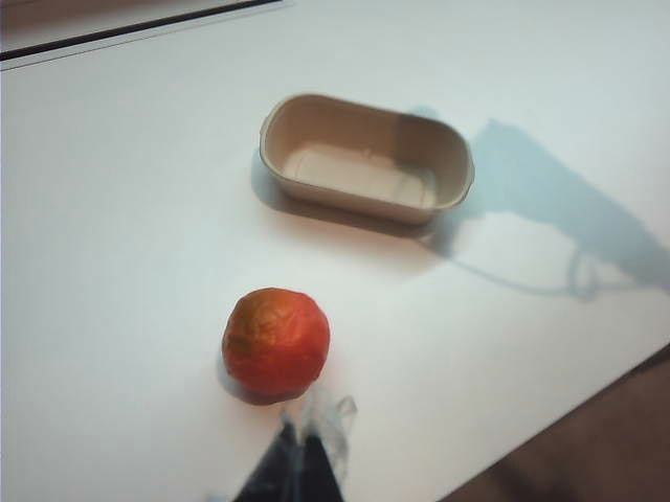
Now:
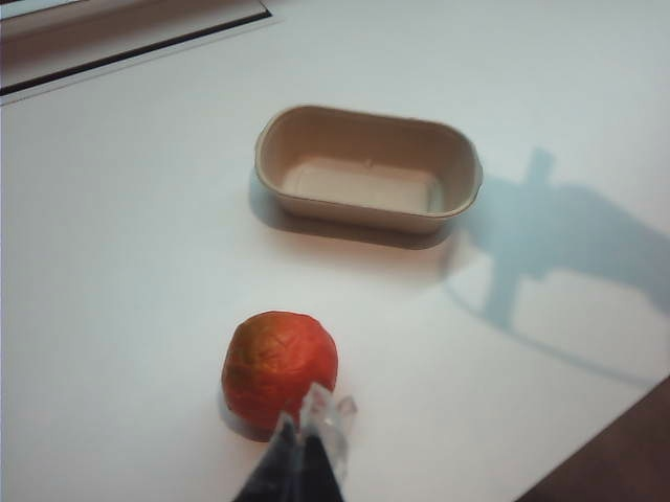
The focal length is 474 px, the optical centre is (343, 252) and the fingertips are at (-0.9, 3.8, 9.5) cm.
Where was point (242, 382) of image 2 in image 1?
[242, 350]
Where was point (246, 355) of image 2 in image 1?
[246, 326]
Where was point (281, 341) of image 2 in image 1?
[279, 315]
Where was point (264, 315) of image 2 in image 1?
[264, 291]
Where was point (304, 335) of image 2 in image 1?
[300, 311]
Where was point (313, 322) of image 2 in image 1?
[309, 300]
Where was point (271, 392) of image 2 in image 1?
[269, 361]
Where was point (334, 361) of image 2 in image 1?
[327, 336]
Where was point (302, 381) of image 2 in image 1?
[297, 353]
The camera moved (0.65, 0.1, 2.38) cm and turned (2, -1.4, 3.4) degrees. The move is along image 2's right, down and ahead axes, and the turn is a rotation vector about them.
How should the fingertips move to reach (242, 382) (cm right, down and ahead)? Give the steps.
Match in image 1: (242, 350)
Lens distortion: small
With the camera's turn undone = (242, 350) rotated by (-2, 1.4, -3.4) degrees = (260, 372)
Shift in x = 260 − 242 = 18 px
Pixels from centre = 260 − 343 = -83 px
Depth = (focal length × move right − pixels from centre × move ahead) ÷ shift = (474 × 0.65 − (-83) × 2.38) ÷ 18 = (308.1 − (-197.54)) ÷ 18 = 505.64 ÷ 18 = 28.1 cm
Right of the camera = (x − centre x) × depth ÷ focal length = (242 − 343) × 28.1 ÷ 474 = -6.0 cm
Down from the camera = (y − centre y) × depth ÷ focal length = (382 − 252) × 28.1 ÷ 474 = 7.7 cm
Offset = (right, down, depth) − fingertips = (-6.0, 7.7, 28.1) − (-0.9, 3.8, 9.5) = (-5.1, 3.9, 18.6) cm
Between the fingers? no
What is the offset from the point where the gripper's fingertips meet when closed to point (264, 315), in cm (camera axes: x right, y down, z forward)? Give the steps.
Match in image 1: (264, 291)
Lens distortion: small
With the camera's turn undone = (264, 291) rotated by (-2, 1.4, -3.4) degrees = (279, 312)
Shift in x = 279 − 264 = 15 px
Pixels from centre = 279 − 343 = -64 px
Depth = (focal length × move right − pixels from centre × move ahead) ÷ shift = (474 × 0.65 − (-64) × 2.38) ÷ 15 = (308.1 − (-152.32)) ÷ 15 = 460.42 ÷ 15 = 30.7 cm
Right of the camera = (x − centre x) × depth ÷ focal length = (264 − 343) × 30.7 ÷ 474 = -5.1 cm
Down from the camera = (y − centre y) × depth ÷ focal length = (315 − 252) × 30.7 ÷ 474 = 4.1 cm
Offset = (right, down, depth) − fingertips = (-5.1, 4.1, 30.7) − (-0.9, 3.8, 9.5) = (-4.2, 0.3, 21.2) cm
Between the fingers? no
